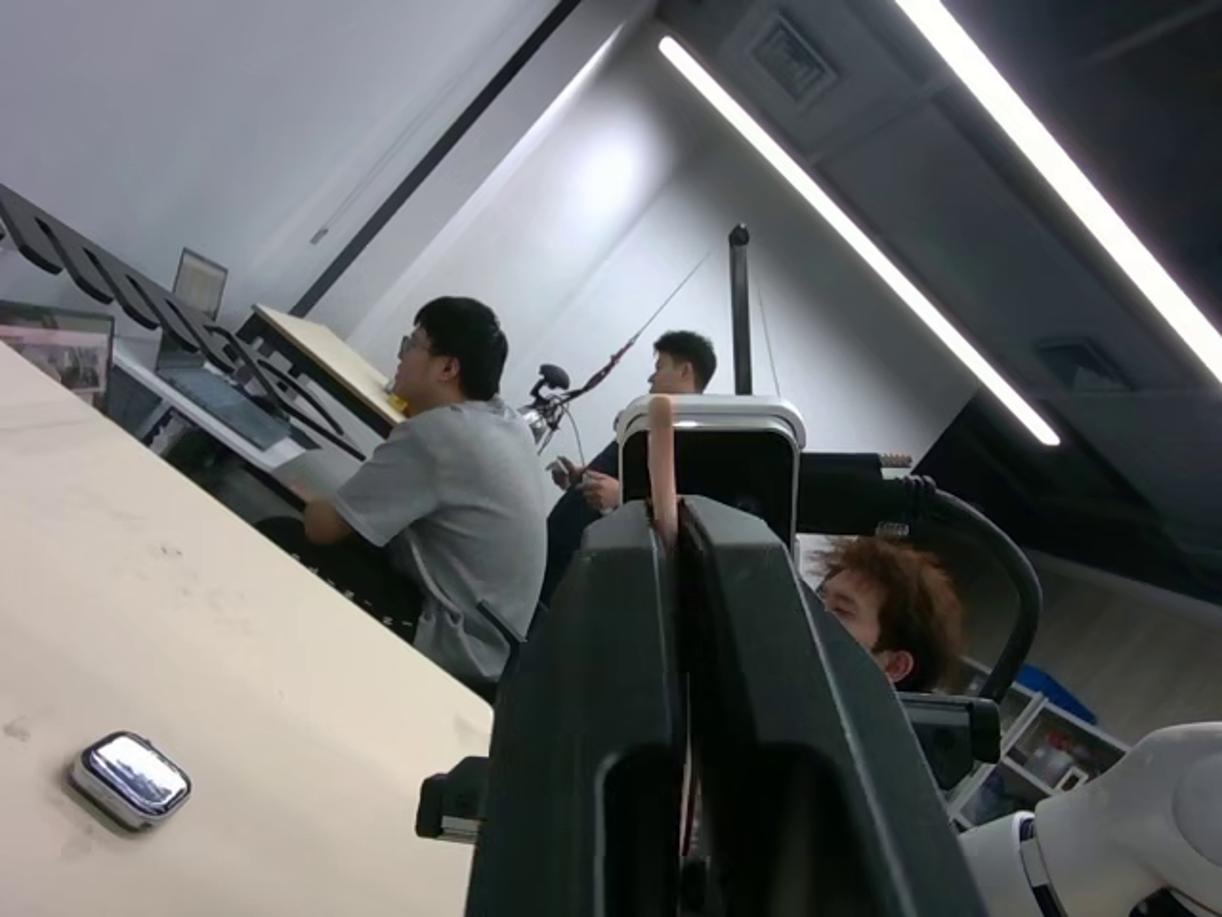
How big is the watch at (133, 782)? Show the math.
Physical size ≈ 3.8 cm
Edges: (89, 746), (171, 814)
Size in pixels = √((171 − 89)² + (814 − 746)²) = 107 px
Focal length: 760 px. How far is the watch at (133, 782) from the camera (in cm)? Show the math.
Distance = focal length × physical size / size in pixels = 760 × 3.8 / 107 = 27.0 cm
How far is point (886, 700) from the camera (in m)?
0.065
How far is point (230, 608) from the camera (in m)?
0.437
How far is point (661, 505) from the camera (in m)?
0.091
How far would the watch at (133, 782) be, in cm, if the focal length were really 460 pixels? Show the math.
Distance = focal length × physical size / size in pixels = 460 × 3.8 / 107 = 16.3 cm
